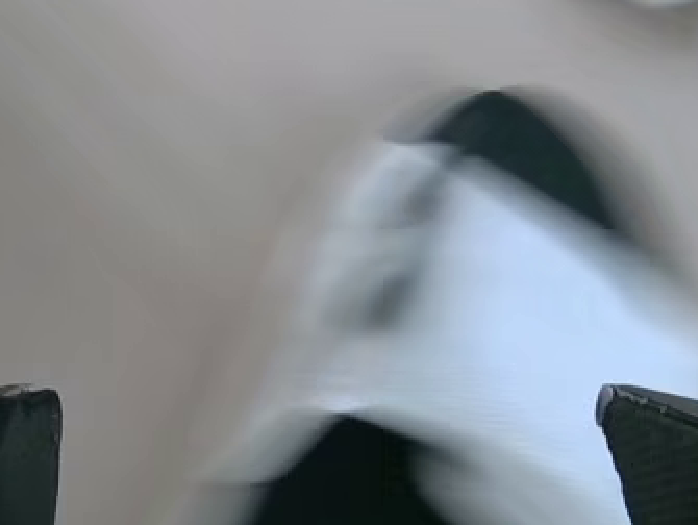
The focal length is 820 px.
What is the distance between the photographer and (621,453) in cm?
10.3

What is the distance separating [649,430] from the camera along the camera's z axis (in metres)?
0.096

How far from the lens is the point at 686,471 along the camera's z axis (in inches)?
3.44

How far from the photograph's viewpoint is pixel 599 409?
0.360 ft

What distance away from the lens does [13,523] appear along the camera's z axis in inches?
3.02

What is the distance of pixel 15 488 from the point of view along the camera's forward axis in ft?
0.260
